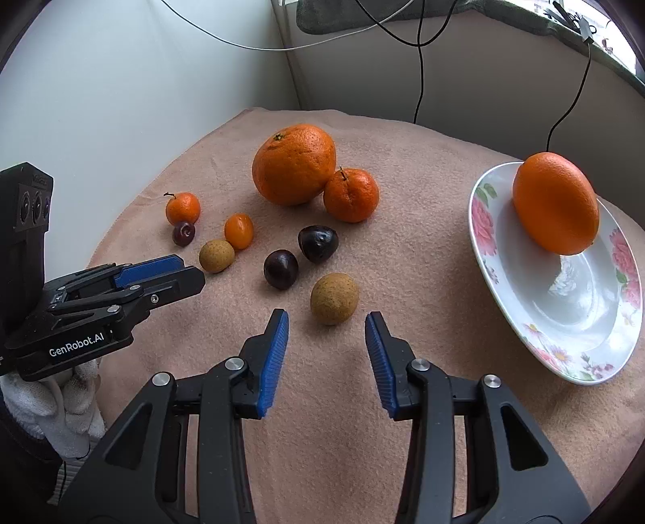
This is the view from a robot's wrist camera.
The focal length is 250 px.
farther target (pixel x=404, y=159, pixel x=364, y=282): pixel x=404, y=159
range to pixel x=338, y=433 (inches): 4.0
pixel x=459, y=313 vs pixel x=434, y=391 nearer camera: pixel x=434, y=391
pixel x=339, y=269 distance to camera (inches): 6.4
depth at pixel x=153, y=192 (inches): 10.7
